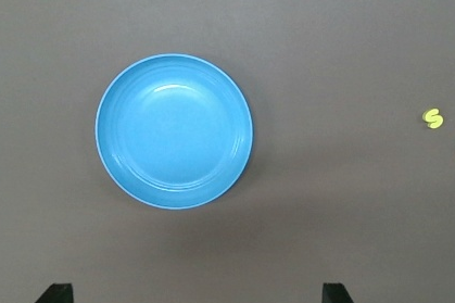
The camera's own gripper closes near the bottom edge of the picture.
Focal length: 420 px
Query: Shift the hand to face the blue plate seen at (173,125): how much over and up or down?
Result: Jog 5.9 cm to the left and 3.8 cm up.
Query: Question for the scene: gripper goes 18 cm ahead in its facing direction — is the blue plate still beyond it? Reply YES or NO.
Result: YES
